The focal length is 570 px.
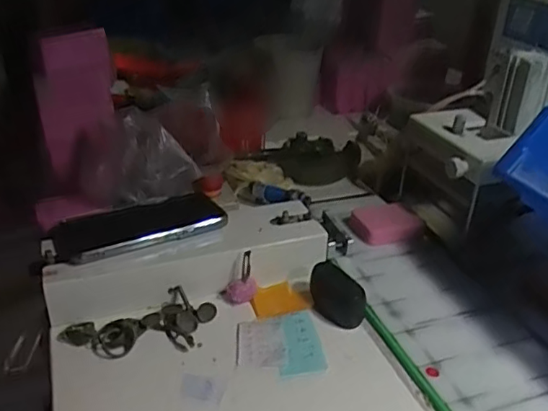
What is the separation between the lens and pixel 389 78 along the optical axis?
931 mm

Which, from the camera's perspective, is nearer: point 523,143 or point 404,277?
point 523,143

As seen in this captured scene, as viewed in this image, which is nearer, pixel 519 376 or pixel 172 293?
pixel 519 376

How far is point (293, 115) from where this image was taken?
3.162 feet

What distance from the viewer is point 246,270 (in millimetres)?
515

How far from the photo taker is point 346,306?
1.570 ft

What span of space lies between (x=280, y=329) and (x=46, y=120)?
1.096 feet

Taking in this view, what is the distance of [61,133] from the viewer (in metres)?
0.635

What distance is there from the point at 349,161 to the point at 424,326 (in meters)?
0.319

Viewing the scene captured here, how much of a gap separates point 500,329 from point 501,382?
61 mm

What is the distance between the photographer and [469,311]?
50.0 cm

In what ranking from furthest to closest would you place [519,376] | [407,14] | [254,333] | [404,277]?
[407,14] > [404,277] > [254,333] > [519,376]

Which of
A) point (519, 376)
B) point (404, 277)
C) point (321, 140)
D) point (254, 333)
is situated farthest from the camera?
point (321, 140)

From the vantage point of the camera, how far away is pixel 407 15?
98.0cm

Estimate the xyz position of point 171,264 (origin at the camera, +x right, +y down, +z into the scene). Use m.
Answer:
(-0.088, 0.051, 0.492)

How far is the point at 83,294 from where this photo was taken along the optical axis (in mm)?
486

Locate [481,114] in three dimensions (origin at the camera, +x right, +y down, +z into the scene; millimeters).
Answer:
(226, -99, 618)

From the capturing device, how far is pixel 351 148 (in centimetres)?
77.7

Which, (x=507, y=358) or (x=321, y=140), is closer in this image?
(x=507, y=358)

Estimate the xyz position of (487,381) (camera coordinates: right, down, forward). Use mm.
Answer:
(162, 134, 432)

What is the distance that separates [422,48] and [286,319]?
602mm

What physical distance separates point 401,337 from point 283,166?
0.352 meters

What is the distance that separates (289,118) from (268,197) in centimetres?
36.8
